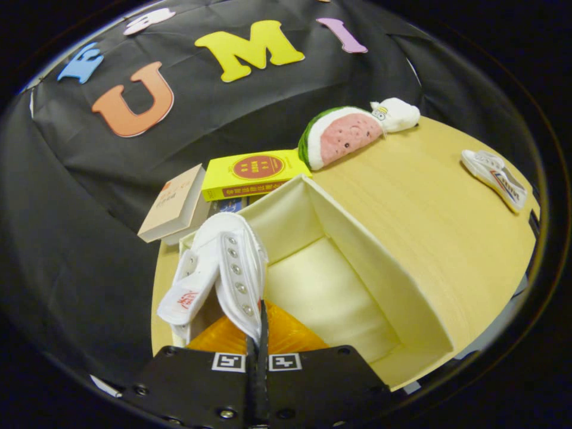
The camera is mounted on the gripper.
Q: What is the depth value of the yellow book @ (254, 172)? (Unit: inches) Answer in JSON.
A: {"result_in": 17.8}
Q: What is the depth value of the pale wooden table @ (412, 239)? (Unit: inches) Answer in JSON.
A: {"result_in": 10.9}
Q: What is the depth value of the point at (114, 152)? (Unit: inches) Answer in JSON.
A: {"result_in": 18.5}
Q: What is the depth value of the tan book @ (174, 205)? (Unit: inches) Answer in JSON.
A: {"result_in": 16.1}
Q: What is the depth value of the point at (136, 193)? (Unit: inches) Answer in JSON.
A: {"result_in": 23.9}
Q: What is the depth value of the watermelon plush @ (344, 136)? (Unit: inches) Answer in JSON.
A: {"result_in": 17.9}
